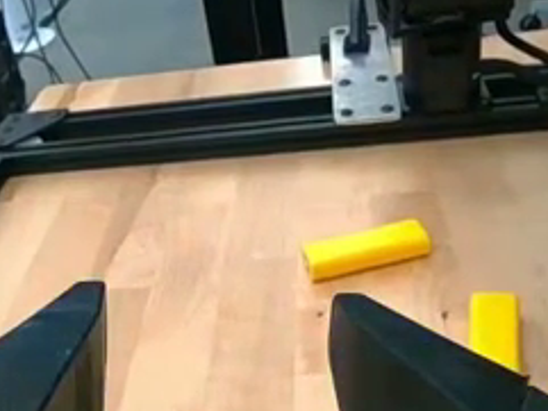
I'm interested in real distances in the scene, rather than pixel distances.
### Length of the straight line joining pixel x=67, y=60 and pixel x=219, y=362? Tell me briefly.
My estimate is 268.2 centimetres.

### 30 centimetres: is pixel x=110, y=259 farther than that from the camera? (yes/no)
yes

### What is the distance between pixel x=483, y=339 and pixel x=476, y=203, measured point to point? Tell me briefly.
Estimated: 13.7 centimetres.

### what's the real distance pixel x=414, y=126 to pixel x=110, y=259
Tell me briefly.
approx 24.9 centimetres

### Between pixel x=67, y=60 and pixel x=219, y=362, which is at greater depth? Tell me briefly.
Pixel x=67, y=60 is the farther one.

### Please report the distance between the lens and pixel x=414, y=126. Tell me briefly.
Depth: 57.2 centimetres.

